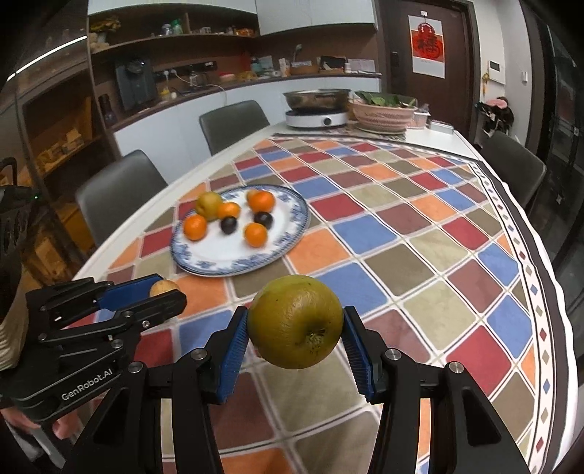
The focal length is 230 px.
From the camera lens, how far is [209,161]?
61.8 centimetres

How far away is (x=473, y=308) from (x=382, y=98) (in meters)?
0.862

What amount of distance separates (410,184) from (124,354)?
0.474 m

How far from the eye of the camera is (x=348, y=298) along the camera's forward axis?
226 millimetres

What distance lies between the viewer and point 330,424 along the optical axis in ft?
0.451

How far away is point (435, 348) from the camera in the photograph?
0.556 ft

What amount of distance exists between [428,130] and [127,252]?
110.0 cm

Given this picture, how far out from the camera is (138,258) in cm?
31.7

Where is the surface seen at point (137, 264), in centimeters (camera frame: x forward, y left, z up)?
(30.6, 26.2, -2.2)

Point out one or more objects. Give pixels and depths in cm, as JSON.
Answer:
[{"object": "blue-and-white plate", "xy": [219, 263], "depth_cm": 27.3}, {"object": "large green-brown pear", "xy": [296, 322], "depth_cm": 9.2}, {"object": "small fruit", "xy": [163, 287], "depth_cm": 14.0}]

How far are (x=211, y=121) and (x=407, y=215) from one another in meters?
0.883

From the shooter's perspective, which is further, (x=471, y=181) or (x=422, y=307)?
(x=471, y=181)

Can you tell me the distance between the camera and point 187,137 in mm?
1018

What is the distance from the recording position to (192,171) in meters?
0.575

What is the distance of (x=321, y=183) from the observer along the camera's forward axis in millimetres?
415

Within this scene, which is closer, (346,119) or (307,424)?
(307,424)

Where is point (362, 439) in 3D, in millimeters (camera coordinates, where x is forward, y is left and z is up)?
(124, -52, -147)

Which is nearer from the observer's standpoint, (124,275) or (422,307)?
(422,307)
